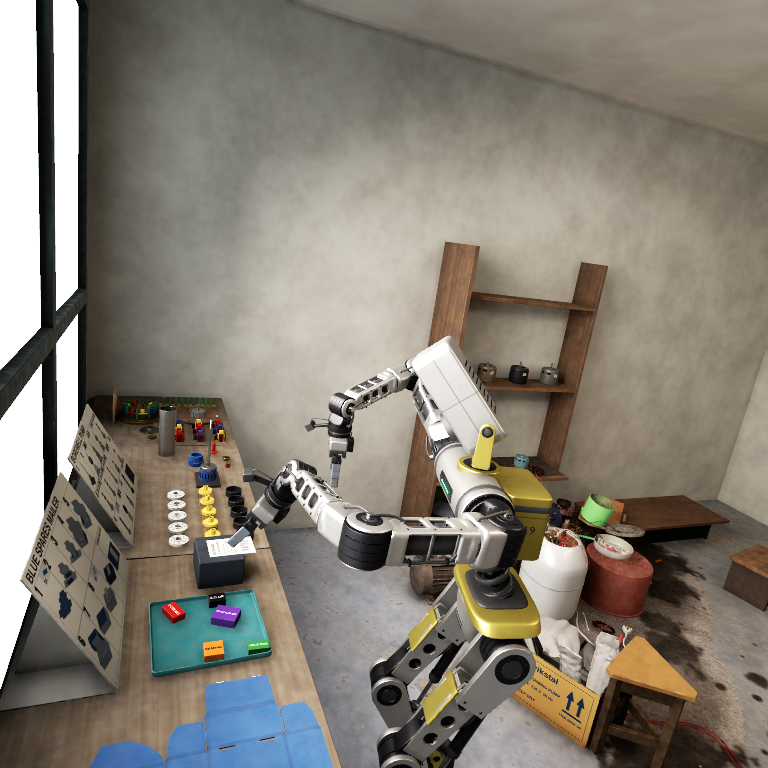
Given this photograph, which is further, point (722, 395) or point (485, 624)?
point (722, 395)

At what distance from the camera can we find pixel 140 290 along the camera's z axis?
2529 millimetres

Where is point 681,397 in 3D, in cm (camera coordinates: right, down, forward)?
(217.3, 9.9, 404.1)

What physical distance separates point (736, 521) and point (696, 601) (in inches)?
58.04

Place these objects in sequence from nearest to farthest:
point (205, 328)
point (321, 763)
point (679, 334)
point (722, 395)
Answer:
point (321, 763) → point (205, 328) → point (679, 334) → point (722, 395)

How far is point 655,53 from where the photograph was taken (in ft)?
7.84

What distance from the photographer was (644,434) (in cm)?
401.3

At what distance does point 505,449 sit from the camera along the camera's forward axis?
3.58m

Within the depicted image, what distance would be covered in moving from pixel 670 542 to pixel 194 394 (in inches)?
124.49

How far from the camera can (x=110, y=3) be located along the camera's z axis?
219.0cm

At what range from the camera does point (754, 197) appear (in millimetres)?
3732

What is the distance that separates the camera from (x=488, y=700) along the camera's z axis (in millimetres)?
1283

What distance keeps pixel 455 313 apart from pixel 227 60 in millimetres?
1548

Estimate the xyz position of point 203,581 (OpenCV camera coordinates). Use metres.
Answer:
(-0.444, 0.486, 1.361)

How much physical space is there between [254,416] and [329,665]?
1.26 m

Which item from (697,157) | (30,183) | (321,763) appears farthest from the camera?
(697,157)

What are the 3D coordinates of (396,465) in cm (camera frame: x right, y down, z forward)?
(7.5, 48.8, 331.2)

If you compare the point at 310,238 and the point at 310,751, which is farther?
the point at 310,238

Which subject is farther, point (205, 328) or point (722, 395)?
point (722, 395)

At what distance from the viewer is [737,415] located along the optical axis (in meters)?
4.33

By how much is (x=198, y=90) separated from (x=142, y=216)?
592mm

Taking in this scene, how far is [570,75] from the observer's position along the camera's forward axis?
9.269 feet

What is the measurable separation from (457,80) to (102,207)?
1.80 m
